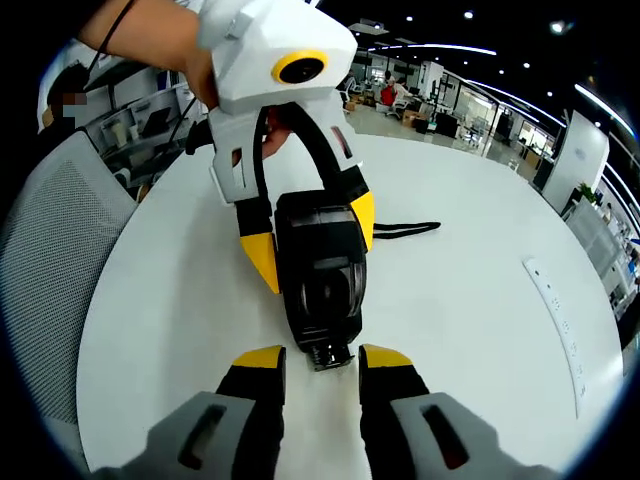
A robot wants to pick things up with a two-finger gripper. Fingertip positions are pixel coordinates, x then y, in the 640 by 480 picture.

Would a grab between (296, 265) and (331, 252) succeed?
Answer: No

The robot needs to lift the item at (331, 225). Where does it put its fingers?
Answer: [[260, 282], [376, 268]]

